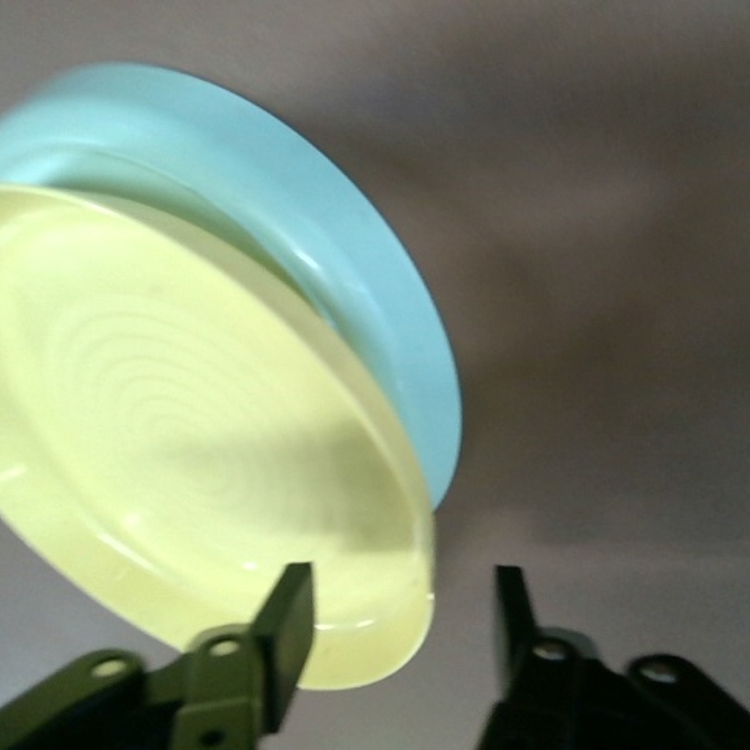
Check: the yellow plate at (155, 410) lies to the left of the end effector? Return a boolean.
True
According to the camera on the gripper, do we move up or down to point at the yellow plate?
Up.
